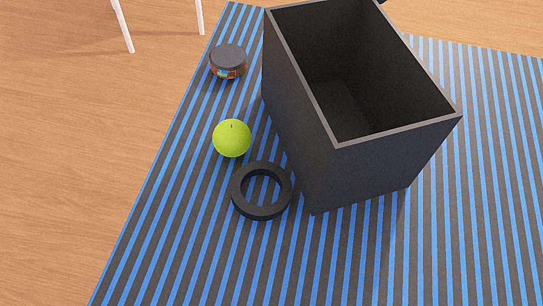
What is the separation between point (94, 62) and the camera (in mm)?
1907

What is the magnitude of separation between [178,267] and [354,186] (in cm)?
31.9

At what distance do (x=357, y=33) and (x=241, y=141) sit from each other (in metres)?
0.317

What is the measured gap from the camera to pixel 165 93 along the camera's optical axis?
182.3 centimetres

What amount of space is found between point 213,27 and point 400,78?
164.7 centimetres

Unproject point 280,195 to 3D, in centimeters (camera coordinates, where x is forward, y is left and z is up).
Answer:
(70.0, -1.6, -7.8)

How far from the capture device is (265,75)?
0.747 m

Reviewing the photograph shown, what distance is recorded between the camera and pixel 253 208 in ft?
2.154

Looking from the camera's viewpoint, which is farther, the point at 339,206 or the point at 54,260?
the point at 54,260

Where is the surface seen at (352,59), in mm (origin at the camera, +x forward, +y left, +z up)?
(796, -170, 196)

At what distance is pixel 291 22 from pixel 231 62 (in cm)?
19.5

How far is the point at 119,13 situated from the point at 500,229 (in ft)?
5.688

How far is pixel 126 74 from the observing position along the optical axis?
6.148 feet

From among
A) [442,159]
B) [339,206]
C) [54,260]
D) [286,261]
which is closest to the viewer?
[286,261]

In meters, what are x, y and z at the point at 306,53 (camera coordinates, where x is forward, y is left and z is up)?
(0.760, -0.071, 0.199)

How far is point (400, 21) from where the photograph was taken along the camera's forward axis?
2.207m

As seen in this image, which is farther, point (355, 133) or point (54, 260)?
point (54, 260)

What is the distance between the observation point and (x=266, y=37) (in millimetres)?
677

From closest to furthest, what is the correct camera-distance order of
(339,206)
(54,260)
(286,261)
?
1. (286,261)
2. (339,206)
3. (54,260)

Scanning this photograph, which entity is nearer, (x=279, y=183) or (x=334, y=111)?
(x=279, y=183)

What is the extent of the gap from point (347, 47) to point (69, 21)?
1859 mm

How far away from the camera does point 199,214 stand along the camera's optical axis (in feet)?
2.201

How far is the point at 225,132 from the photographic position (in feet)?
2.261
